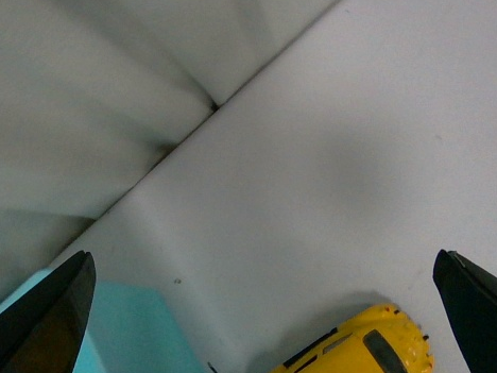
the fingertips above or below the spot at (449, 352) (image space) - above
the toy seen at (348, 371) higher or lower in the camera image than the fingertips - lower
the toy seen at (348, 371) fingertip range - 14.1 cm
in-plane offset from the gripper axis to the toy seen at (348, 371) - 5.4 cm to the right; 12.1 cm down
